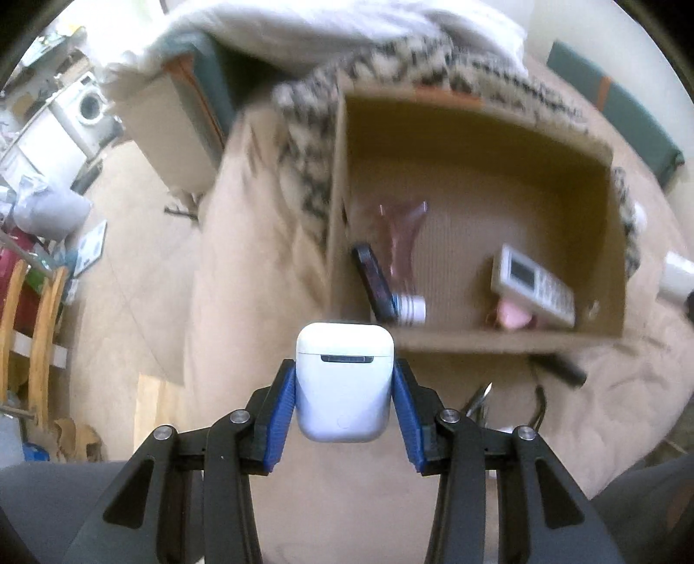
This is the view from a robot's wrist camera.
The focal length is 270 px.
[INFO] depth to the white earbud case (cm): 10.3
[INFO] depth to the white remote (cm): 22.0
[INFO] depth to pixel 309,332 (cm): 10.9
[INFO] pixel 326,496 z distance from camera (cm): 18.9
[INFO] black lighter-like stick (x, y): 374,282
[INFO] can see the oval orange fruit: NO
